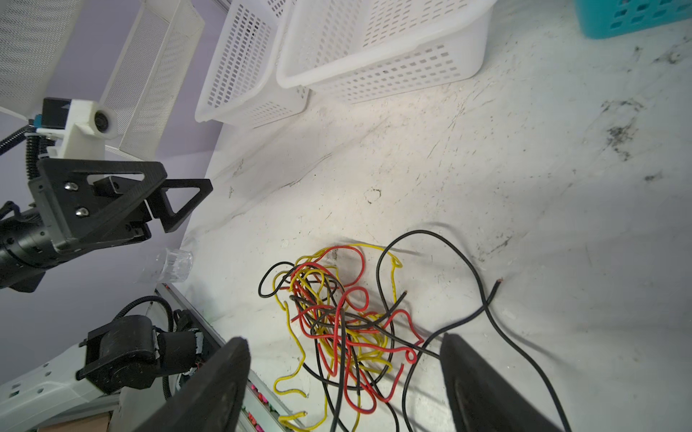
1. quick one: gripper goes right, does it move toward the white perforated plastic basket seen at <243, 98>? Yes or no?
No.
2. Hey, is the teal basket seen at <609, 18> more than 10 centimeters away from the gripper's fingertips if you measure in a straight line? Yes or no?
Yes.
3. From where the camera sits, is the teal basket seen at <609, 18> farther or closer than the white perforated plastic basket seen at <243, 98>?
closer
